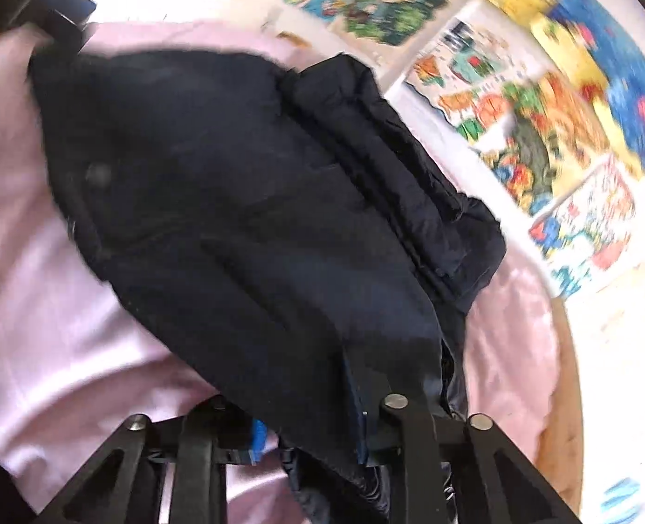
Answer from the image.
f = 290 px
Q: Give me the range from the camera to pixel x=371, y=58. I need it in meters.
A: That's 0.679 m.
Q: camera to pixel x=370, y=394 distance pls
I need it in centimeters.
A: That's 8.0 cm.
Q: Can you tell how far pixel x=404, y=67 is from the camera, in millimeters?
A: Its depth is about 647 mm.
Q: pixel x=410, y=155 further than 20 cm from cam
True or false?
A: True.
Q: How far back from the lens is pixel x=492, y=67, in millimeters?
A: Somewhere near 516 mm.
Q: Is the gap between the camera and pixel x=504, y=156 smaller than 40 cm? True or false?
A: False.
